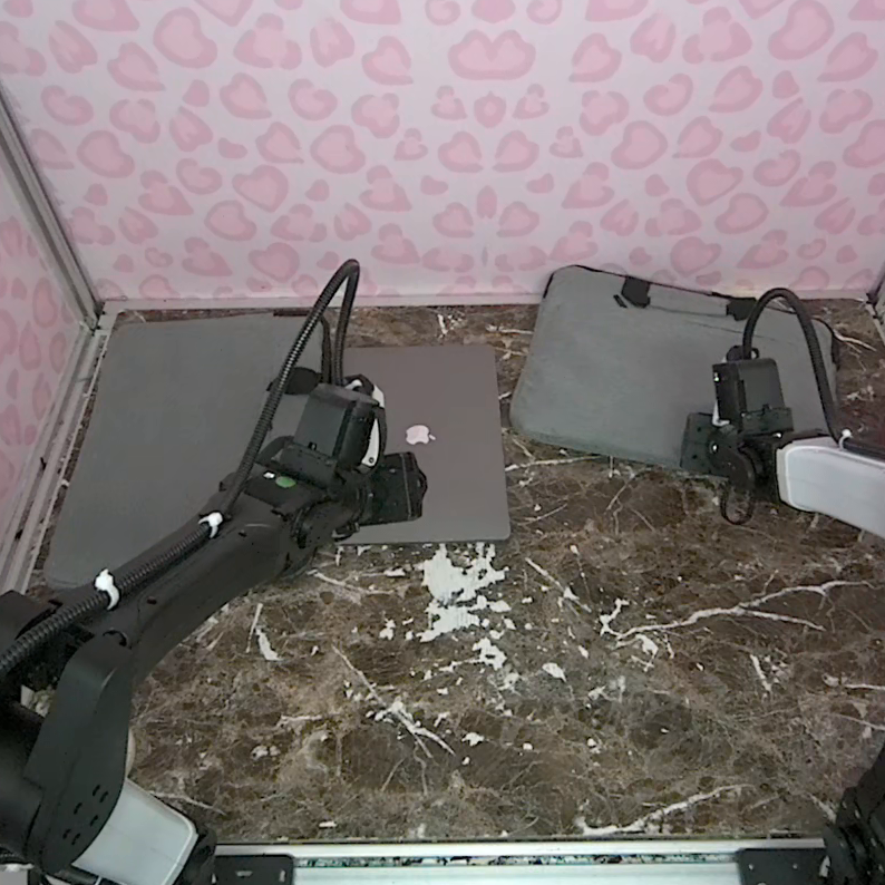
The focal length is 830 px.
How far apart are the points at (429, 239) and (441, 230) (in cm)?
2.1
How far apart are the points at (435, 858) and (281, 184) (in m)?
0.814
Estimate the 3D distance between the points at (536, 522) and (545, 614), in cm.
11.8
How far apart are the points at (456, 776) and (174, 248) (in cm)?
79.9
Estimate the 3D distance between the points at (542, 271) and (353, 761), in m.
0.712
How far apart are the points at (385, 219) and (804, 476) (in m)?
0.672
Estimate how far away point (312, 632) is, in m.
0.918
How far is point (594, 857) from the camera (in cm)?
78.8
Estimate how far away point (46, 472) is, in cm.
109.8
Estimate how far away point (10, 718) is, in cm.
47.4
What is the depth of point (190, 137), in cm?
106.7
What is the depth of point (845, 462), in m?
0.665
